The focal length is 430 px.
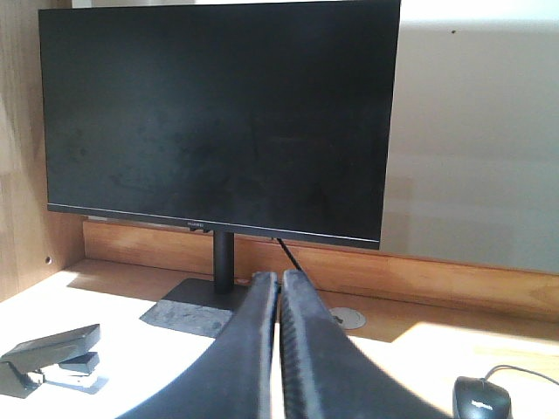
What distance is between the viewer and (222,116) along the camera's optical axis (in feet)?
1.989

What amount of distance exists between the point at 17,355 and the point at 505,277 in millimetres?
698

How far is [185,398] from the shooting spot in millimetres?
62

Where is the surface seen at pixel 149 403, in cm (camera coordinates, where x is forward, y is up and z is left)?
(6.0, -2.9, 1.8)

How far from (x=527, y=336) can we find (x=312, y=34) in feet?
1.729

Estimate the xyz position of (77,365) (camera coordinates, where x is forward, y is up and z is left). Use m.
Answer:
(0.496, -0.195, 0.230)

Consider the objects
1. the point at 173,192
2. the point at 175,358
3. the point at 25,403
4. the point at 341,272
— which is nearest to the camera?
the point at 25,403

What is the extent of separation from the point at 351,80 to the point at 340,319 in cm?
36.4

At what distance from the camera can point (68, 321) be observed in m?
0.647

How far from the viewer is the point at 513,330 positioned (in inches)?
25.41

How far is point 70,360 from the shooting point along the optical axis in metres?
0.503

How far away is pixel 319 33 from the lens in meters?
0.545

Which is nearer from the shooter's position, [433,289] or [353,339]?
[353,339]

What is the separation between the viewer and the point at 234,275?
80.5 centimetres

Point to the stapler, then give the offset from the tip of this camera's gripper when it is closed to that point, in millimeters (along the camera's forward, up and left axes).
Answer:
(50, 357), offset (373, -155, 260)

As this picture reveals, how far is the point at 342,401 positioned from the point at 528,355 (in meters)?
0.647

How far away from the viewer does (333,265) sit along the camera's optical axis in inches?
30.16

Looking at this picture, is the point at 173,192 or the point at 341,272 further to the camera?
the point at 341,272
